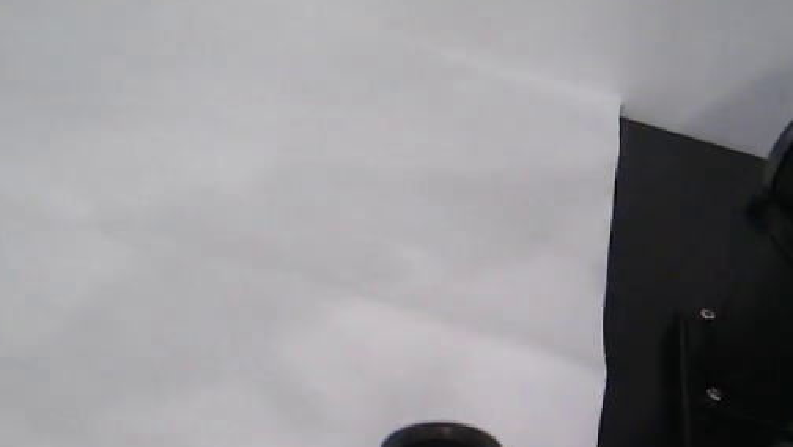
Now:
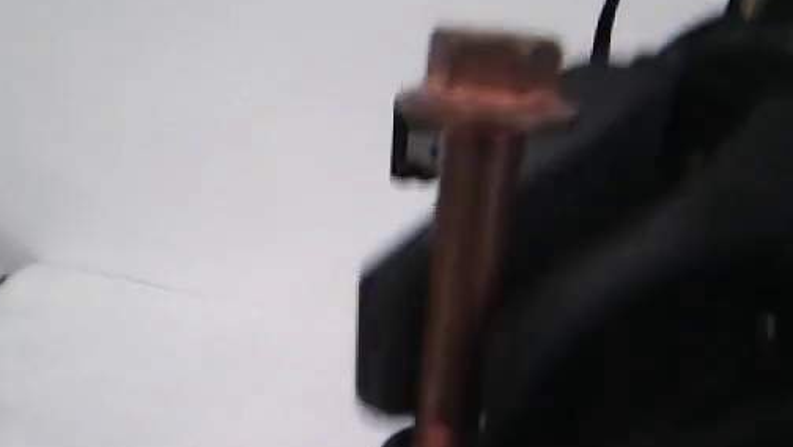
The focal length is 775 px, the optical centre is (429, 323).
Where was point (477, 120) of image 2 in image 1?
moved
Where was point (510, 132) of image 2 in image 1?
moved
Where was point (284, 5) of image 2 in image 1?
out of view
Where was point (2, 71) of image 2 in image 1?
out of view
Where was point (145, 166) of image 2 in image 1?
out of view
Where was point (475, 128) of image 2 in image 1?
moved
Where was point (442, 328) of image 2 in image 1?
moved
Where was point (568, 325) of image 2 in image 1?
moved
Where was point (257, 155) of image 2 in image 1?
out of view
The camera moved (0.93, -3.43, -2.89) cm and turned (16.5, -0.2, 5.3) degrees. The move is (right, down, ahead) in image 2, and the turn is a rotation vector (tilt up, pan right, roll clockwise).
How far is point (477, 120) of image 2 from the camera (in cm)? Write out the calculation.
Same point in image 1: it moved, so can't triangulate
Estimated depth: about 8.0 cm
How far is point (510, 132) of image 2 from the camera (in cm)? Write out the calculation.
Same point in image 1: it moved, so can't triangulate
Estimated depth: about 8.3 cm
